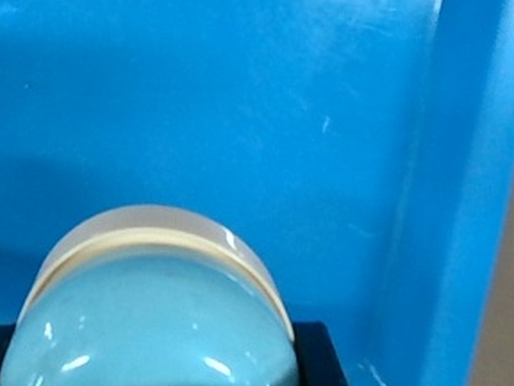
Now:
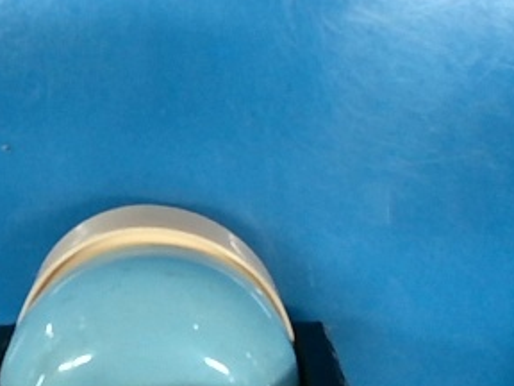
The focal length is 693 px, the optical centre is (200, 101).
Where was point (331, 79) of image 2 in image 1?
[244, 35]
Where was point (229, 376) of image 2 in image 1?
moved
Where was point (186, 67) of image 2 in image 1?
[148, 28]
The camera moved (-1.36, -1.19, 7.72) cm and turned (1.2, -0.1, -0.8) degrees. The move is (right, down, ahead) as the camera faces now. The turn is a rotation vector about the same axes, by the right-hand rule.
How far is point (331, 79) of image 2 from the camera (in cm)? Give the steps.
In image 1: (244, 35)
Lens distortion: small
Without the rotation = (244, 35) rotated by (-1.2, 0.1, 0.8) degrees = (246, 50)
Parallax in x = 246 − 331 = -85 px
Pixels from centre = 246 − 200 = 46 px
Depth = (focal length × move right − pixels from centre × move ahead) ÷ parallax = (693 × (-1.36) − 46 × 7.72) ÷ (-85) = (-942.48 − 355.12) ÷ (-85) = -1297.6 ÷ (-85) = 15.3 cm
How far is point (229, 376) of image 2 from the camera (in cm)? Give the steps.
In image 1: it moved, so can't triangulate
Depth ≈ 12.0 cm
